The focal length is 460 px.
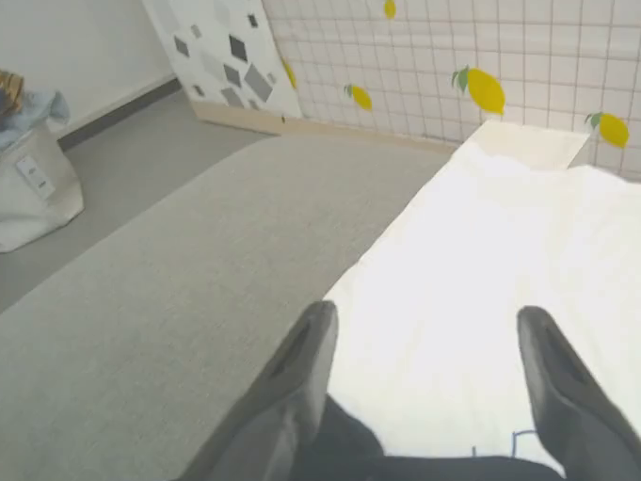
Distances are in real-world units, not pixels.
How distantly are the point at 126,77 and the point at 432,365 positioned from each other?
2.028 metres

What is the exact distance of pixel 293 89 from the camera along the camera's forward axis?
133.9 cm

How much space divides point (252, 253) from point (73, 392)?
0.158 m

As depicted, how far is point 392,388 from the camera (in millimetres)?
253

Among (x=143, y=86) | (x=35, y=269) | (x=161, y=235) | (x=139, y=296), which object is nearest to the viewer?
(x=139, y=296)

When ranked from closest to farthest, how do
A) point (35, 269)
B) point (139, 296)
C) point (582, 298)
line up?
point (582, 298)
point (139, 296)
point (35, 269)

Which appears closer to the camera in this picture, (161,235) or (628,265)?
(628,265)

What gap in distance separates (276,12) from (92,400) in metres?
1.095

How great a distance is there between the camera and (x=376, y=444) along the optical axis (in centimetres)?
23.0

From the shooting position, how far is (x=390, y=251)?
1.138 ft

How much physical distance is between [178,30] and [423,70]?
85.7cm

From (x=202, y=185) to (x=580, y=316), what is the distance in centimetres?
42.4

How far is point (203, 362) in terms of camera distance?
12.57 inches

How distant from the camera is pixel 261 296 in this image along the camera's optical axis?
355mm

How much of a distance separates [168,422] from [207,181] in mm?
325

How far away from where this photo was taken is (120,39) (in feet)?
6.346

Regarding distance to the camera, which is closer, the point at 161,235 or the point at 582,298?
the point at 582,298

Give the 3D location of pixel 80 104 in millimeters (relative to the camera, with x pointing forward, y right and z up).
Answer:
(1902, -859, 489)

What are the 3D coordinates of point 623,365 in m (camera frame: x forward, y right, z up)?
(0.217, 0.159, -0.066)

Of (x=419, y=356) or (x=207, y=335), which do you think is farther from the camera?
(x=207, y=335)

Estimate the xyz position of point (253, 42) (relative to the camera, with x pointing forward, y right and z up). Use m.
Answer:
(1.325, -0.170, 0.524)

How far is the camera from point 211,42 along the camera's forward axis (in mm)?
1452

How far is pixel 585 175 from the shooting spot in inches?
14.48
